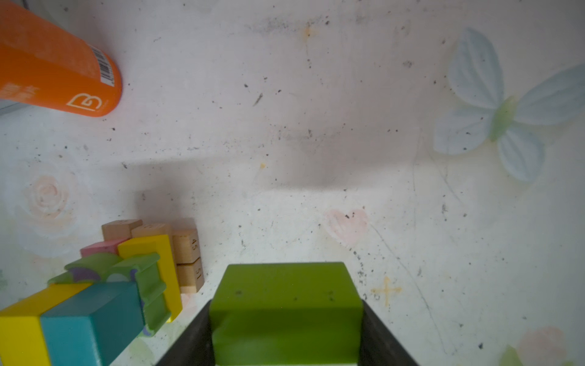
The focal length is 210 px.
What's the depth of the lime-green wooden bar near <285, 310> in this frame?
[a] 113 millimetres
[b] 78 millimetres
b
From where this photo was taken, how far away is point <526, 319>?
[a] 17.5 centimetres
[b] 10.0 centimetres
a
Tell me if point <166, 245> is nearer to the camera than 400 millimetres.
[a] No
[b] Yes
b
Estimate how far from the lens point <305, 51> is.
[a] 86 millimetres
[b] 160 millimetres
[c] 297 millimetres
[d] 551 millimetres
b
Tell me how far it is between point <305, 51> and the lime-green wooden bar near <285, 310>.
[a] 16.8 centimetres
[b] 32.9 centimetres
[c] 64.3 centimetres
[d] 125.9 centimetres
a
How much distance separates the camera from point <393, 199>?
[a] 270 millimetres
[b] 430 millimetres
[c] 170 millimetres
c
